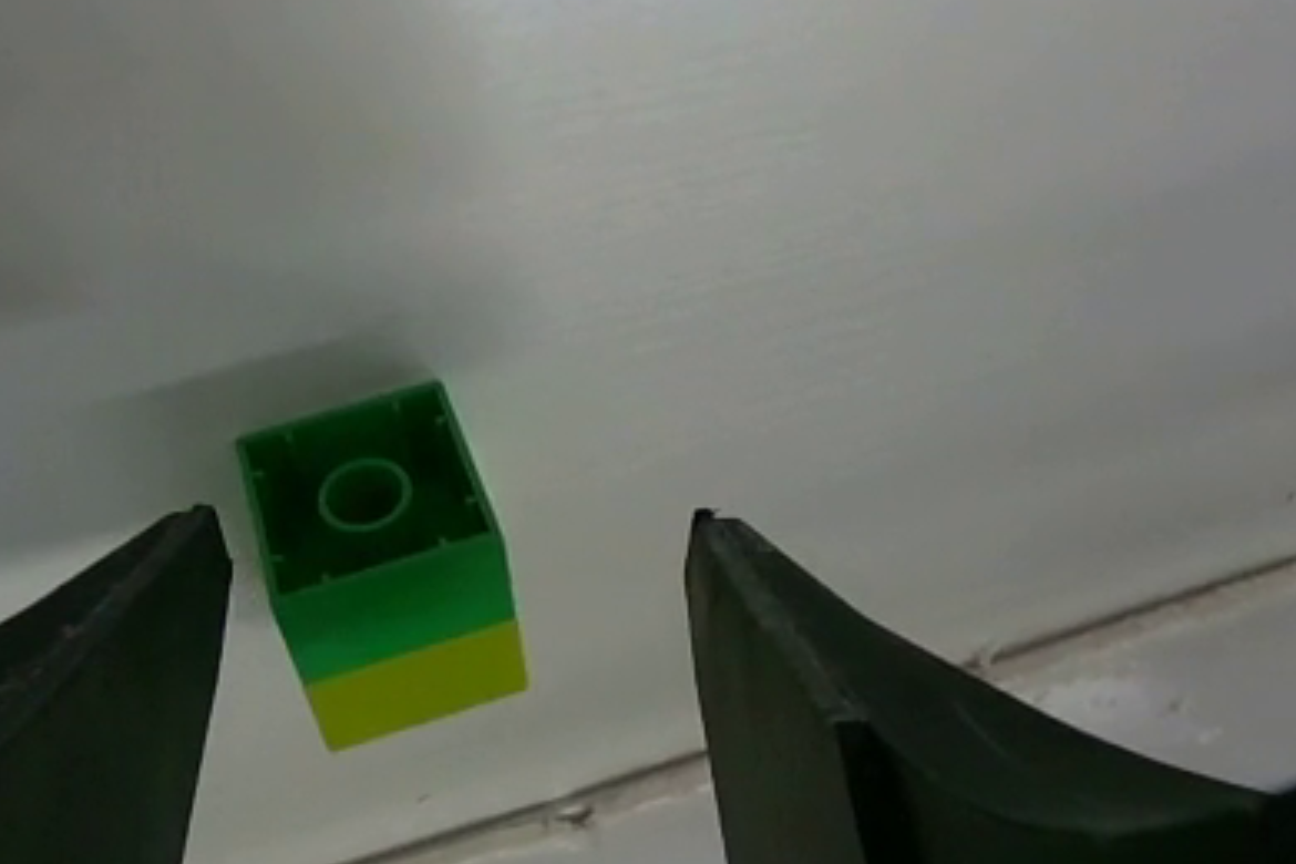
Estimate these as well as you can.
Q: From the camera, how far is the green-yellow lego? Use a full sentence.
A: The distance from the camera to the green-yellow lego is 0.176 metres.
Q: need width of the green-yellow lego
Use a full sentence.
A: Width-wise, the green-yellow lego comes in at 0.031 metres.
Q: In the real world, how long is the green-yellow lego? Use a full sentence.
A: Lengthwise, the green-yellow lego comes in at around 0.048 metres.
